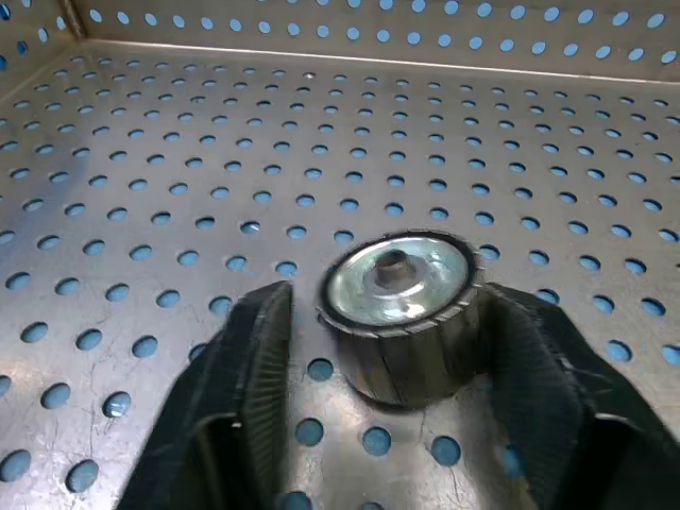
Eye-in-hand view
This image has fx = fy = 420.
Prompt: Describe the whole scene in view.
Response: A short cylindrical part with a shiny metal end sits between two black gripper fingers. Around it is a metal container with rows of round holes in its floor and walls. Blue shows through many of the holes.

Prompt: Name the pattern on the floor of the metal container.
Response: Rows of round holes

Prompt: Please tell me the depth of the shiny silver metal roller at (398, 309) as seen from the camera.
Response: Its depth is about 8.4 cm.

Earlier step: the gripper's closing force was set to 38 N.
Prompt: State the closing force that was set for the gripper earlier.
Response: The gripper's closing force was set to 38 N.

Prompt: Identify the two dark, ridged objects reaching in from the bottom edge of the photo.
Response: They are the black fingers of the gripper.

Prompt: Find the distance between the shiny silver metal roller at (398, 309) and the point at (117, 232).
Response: Roughly 9.5 cm.

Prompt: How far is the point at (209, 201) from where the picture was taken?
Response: Close to 14.0 cm.

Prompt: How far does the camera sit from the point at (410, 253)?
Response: The point at (410, 253) sits about 9.8 cm away.

